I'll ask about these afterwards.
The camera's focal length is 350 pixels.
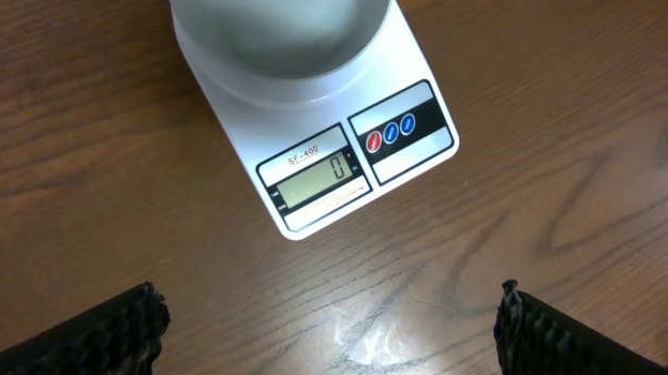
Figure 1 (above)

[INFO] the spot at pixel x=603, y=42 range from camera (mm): 300
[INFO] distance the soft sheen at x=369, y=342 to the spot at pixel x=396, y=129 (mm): 165
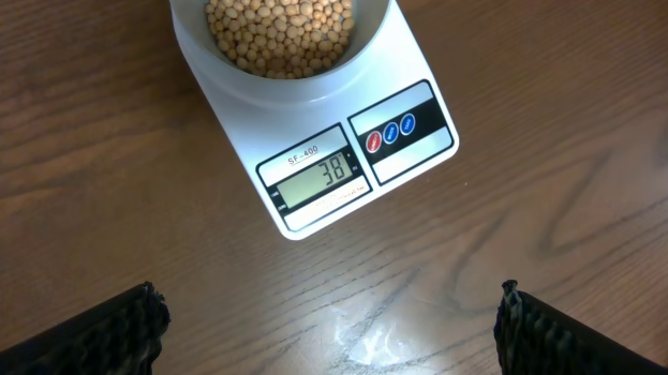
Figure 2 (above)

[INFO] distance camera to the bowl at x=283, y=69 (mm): 217
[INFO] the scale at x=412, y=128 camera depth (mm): 257
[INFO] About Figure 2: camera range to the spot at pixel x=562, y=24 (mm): 295
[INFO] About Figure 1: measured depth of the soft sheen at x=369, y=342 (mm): 271
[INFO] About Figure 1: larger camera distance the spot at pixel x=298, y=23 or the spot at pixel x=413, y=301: spot at pixel x=413, y=301
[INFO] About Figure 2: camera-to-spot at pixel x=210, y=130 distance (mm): 255
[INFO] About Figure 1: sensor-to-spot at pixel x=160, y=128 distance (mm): 250
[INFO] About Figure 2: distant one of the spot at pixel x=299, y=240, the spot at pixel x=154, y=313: spot at pixel x=299, y=240
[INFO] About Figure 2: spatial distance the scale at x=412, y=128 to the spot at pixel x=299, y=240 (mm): 119
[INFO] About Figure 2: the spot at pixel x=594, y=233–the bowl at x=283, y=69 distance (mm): 293
